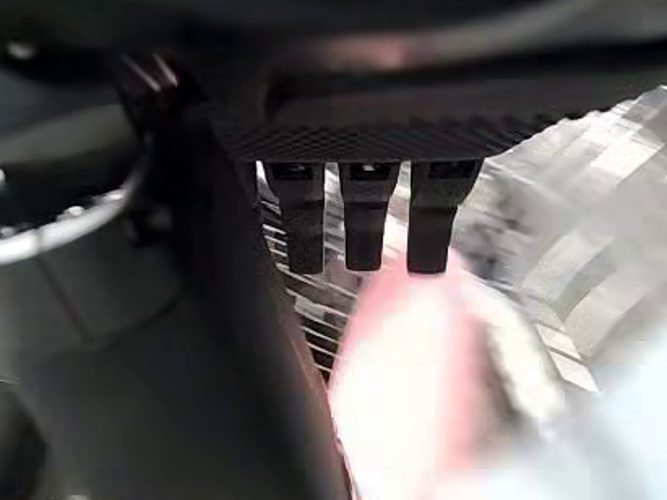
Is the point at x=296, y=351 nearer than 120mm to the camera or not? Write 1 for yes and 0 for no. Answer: 1
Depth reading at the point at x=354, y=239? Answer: 153mm
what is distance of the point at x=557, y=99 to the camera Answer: 59mm
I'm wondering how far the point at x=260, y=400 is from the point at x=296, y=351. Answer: 11mm
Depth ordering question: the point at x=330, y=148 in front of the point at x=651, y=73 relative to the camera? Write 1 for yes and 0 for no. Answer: 0
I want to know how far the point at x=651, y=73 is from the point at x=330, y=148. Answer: 43mm
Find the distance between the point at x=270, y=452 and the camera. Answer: 63mm
